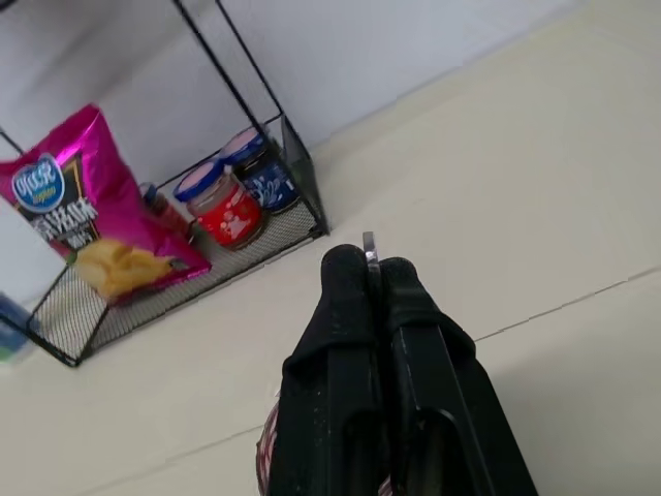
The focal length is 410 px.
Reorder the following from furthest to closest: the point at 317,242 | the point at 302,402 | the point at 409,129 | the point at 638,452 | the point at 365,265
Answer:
the point at 409,129
the point at 317,242
the point at 638,452
the point at 365,265
the point at 302,402

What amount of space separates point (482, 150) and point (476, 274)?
14.1 cm

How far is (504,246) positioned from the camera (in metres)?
0.247

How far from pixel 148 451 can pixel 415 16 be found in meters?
0.497

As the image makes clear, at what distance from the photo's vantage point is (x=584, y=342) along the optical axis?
18.2 cm

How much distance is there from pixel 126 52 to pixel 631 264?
51.0cm

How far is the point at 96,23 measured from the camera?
0.439 metres

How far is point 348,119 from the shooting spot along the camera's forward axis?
0.522 meters

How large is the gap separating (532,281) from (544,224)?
0.045 meters

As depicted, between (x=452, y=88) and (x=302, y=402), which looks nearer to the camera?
(x=302, y=402)

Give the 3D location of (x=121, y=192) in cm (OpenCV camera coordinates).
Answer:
(-18.7, -5.1, 37.1)

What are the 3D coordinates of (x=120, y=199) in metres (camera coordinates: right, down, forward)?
(-0.187, -0.044, 0.369)

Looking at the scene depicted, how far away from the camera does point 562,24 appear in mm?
445

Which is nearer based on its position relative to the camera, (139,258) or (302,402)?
(302,402)

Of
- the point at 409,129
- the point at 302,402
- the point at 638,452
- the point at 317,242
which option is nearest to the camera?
the point at 302,402

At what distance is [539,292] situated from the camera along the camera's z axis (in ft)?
0.693

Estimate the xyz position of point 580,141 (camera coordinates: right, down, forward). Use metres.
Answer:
(0.179, -0.075, 0.284)

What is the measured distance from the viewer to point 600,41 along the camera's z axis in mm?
374

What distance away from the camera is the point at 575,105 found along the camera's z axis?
12.57 inches

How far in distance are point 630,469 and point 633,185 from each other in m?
0.161

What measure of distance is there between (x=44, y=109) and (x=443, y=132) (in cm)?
46.2

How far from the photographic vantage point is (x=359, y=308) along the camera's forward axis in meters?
0.073

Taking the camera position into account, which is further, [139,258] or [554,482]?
[139,258]
